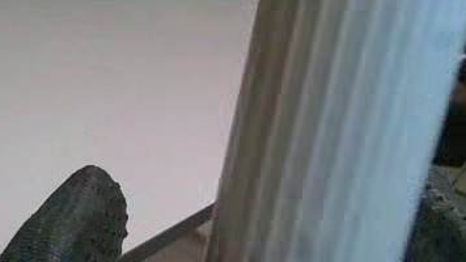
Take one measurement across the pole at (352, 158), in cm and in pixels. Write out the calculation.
Physical size ≈ 2.6 cm
Opposite edges: (230, 132), (426, 175)
Size in the image = √((426 - 230)² + (175 - 132)²) = 201 px
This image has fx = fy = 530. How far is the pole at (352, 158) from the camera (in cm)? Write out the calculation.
Distance from the camera = focal length × physical size / size in the image = 530 × 2.6 / 201 = 6.9 cm
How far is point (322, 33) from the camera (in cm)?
6.0
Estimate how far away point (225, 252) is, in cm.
7.2
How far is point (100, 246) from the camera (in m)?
0.084
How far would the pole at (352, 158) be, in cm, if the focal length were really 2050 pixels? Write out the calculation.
Distance from the camera = focal length × physical size / size in the image = 2050 × 2.6 / 201 = 26.5 cm
